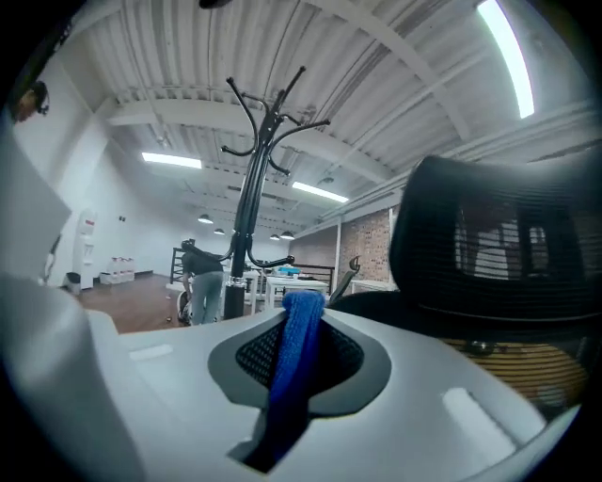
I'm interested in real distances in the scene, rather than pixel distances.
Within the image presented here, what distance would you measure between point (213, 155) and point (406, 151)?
375.7 centimetres

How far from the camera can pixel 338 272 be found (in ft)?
13.63

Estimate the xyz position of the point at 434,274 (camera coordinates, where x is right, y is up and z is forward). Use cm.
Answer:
(10.2, -2.8, 8.6)

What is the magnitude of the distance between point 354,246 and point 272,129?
3700mm

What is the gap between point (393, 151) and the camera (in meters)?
1.99

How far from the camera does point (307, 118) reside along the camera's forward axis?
5.464ft

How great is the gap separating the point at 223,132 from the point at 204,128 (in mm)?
352

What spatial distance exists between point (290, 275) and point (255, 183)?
249.1 centimetres

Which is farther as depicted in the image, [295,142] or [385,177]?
[385,177]

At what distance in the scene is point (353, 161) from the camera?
206.2 cm

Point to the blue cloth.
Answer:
(298, 362)

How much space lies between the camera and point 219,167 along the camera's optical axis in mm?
2963

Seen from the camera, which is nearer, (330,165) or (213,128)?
(213,128)

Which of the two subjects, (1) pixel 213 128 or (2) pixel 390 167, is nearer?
(1) pixel 213 128

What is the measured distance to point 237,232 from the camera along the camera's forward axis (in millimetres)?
337

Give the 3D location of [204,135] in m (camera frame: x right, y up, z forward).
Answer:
(-1.781, 1.875, 1.932)

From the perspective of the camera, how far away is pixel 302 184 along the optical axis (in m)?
2.47

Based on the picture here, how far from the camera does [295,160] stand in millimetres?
2642
